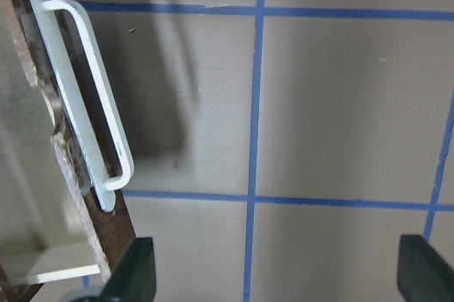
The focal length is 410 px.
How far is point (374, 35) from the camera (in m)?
0.454
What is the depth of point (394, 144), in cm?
49.5
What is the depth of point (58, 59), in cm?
32.1
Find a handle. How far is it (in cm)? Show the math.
Pixel: (44, 5)
Edge pixels: (62, 95), (108, 80)
Apparent size = √((108 − 62)² + (95 − 80)²) = 48 px
Real size ≈ 3.8 cm
Distance from the camera = focal length × real size ÷ apparent size = 410 × 3.8 ÷ 48 = 32.5 cm
